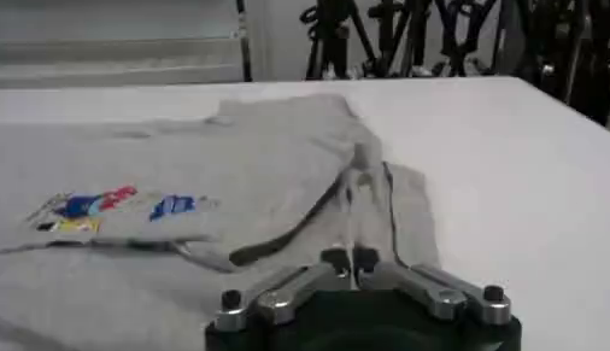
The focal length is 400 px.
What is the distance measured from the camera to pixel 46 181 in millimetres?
404

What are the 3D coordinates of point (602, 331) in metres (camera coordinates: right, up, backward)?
(0.167, -0.088, -0.210)

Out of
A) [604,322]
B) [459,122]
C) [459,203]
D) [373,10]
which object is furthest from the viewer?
[373,10]

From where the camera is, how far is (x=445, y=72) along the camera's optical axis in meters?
1.30

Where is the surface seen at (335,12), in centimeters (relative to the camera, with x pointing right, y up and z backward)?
(7.9, 41.3, -100.6)

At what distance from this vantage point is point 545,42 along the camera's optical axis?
1.18m

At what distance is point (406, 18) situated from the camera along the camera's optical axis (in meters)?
1.14

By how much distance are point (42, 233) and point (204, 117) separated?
257 mm

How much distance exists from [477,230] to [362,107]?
0.29 m

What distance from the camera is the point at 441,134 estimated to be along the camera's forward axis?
18.01 inches

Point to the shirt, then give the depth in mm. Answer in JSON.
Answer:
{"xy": [191, 171], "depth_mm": 399}

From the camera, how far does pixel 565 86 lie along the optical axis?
117.3 centimetres

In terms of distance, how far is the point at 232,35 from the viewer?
1354 millimetres

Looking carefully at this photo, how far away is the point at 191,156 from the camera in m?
0.43

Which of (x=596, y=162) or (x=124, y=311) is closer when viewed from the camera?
(x=124, y=311)

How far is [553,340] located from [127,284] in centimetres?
25.7

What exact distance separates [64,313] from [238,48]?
42.67 inches

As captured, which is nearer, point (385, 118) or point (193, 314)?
point (193, 314)
